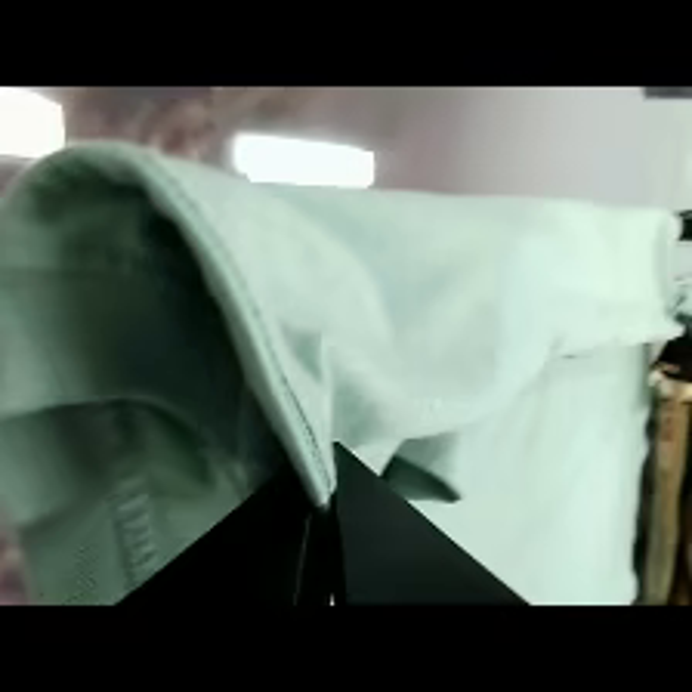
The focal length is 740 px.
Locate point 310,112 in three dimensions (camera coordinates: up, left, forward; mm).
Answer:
(83, 4, 250)

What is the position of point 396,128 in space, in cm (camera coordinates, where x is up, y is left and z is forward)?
(9.3, -3.0, 29.9)

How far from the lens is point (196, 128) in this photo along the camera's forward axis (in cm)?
20.7

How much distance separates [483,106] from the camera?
0.364 metres

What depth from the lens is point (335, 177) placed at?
26.6cm

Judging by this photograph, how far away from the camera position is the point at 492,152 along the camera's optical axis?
379 mm

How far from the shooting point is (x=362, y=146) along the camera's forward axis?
0.917ft

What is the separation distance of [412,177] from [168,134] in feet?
0.464

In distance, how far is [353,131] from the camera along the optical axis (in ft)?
0.895

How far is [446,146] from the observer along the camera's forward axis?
1.106ft

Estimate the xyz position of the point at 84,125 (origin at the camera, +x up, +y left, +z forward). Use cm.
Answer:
(5.6, 5.7, 17.8)

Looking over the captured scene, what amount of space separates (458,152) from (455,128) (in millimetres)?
12

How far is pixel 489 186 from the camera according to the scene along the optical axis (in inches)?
15.04

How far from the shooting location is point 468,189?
36.1cm
